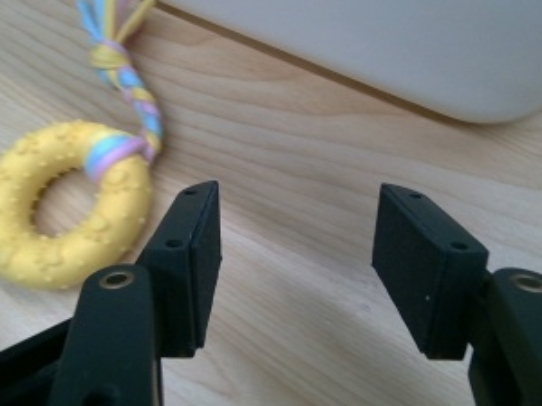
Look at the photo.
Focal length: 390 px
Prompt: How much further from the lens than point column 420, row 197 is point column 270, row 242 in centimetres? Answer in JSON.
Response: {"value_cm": 5.7}

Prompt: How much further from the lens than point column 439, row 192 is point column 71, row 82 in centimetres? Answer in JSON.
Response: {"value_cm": 3.9}

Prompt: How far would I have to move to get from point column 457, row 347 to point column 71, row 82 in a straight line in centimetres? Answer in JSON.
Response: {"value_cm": 20.0}

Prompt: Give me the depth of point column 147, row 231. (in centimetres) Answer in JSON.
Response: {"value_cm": 15.5}

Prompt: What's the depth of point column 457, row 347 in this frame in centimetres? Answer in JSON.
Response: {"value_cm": 7.7}

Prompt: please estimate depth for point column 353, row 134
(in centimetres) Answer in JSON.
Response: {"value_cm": 16.9}

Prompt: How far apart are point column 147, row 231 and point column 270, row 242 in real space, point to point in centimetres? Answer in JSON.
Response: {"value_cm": 4.9}

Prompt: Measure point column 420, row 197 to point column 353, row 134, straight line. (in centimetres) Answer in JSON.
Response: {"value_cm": 7.9}

